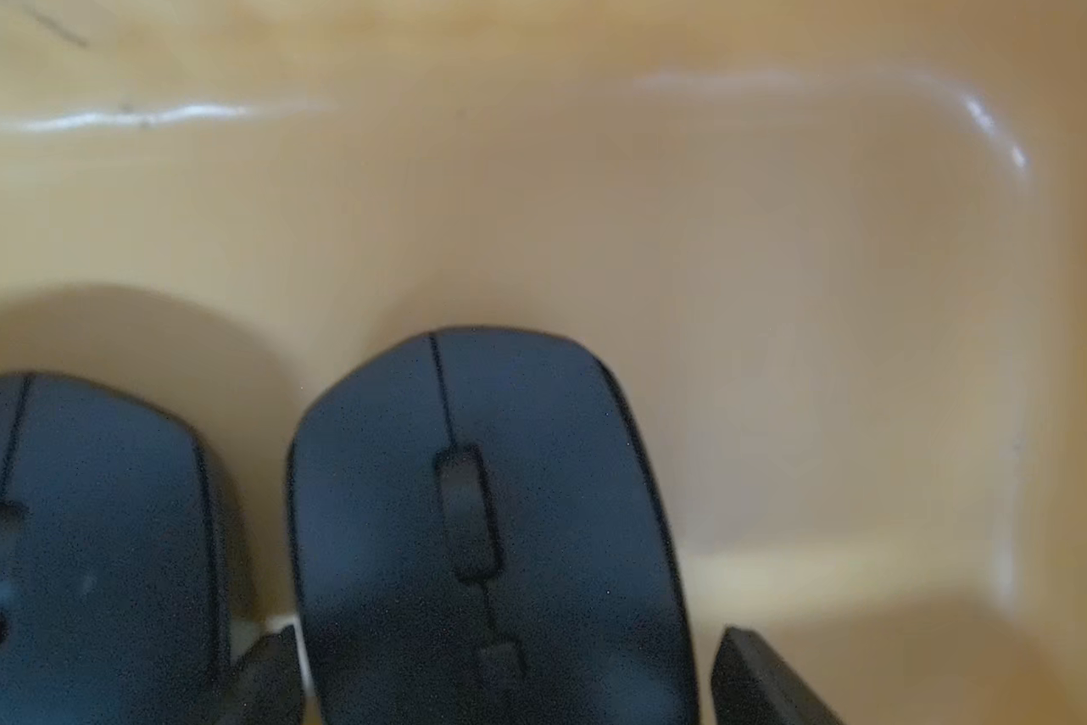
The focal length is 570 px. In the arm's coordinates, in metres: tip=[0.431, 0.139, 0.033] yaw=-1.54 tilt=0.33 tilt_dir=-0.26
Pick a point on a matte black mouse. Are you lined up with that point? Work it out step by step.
Matte black mouse: at (493, 616)
Going straight down, the gripper lands at: (516, 636)
Gap right in the picture ≈ -0.005 m
Gap up in the picture ≈ 0.011 m
Picture right, in the arm's axes = (cos(yaw), sin(yaw)) = (cos(-1.54), sin(-1.54)) = (0.031, -1.000)
Picture up, in the arm's axes = (-sin(yaw), cos(yaw)) = (1.000, 0.031)
Move = gap right · picture right + gap up · picture up = -0.005 · (0.031, -1.000) + 0.011 · (1.000, 0.031) = (0.011, 0.005) m
Goal = tip + move = (0.431, 0.139) + (0.011, 0.005) = (0.442, 0.144) m
Length of the move = √(0.011² + 0.005²) = 0.012 m
Lined up (within 0.02 m)? 0.012 < 0.02, so yes
